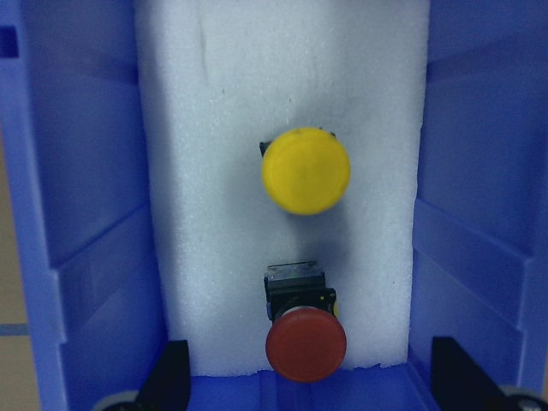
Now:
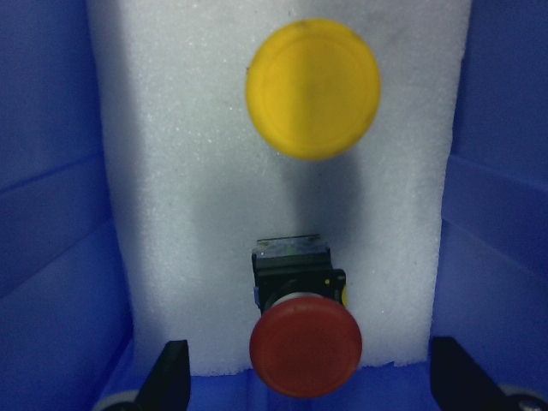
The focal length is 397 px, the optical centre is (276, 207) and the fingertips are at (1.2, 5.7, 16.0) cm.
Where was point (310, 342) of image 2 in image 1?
[309, 342]
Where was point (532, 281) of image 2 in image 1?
[479, 303]
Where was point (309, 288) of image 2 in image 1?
[308, 303]
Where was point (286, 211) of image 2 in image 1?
[290, 243]
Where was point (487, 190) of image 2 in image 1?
[443, 229]
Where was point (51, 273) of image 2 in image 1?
[114, 299]
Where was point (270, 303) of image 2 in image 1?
[279, 315]
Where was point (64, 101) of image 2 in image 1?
[124, 166]
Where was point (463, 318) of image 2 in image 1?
[432, 326]
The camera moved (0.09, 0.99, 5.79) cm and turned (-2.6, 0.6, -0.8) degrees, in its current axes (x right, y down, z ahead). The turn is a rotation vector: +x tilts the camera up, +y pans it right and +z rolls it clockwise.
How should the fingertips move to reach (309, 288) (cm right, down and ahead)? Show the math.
Same point in image 1: (308, 303)
Lens distortion: small
Without the rotation = (308, 303) rotated by (2.6, -0.6, 0.8) degrees = (302, 284)
Disparity in x = 302 - 309 = -7 px, too small to triangulate
Depth ≈ 16.3 cm
Right of the camera = (x - centre x) × depth / focal length = (309 - 276) × 16.3 / 397 = 1.4 cm
Down from the camera = (y - centre y) × depth / focal length = (288 - 207) × 16.3 / 397 = 3.3 cm
From the fingertips = (right, down, depth) - fingertips = (1.4, 3.3, 16.3) - (1.2, 5.7, 16.0) = (0.2, -2.4, 0.3) cm
Between the fingers? no
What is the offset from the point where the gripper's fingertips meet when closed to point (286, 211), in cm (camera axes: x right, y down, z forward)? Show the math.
Same point in image 1: (290, 243)
Lens distortion: small
Without the rotation = (290, 243) rotated by (2.6, -0.6, 0.8) degrees = (285, 225)
Disparity in y = 225 - 211 = 14 px
Pixels from centre = 225 - 207 = 18 px
Depth = (focal length × move down - pixels from centre × move ahead) / disparity = (397 × 0.99 - 18 × 5.79) / 14 = (393.03 - 104.22) / 14 = 288.81 / 14 = 20.6 cm
Right of the camera = (x - centre x) × depth / focal length = (286 - 276) × 20.6 / 397 = 0.5 cm
Down from the camera = (y - centre y) × depth / focal length = (211 - 207) × 20.6 / 397 = 0.2 cm
From the fingertips = (right, down, depth) - fingertips = (0.5, 0.2, 20.6) - (1.2, 5.7, 16.0) = (-0.7, -5.5, 4.6) cm
Between the fingers? no
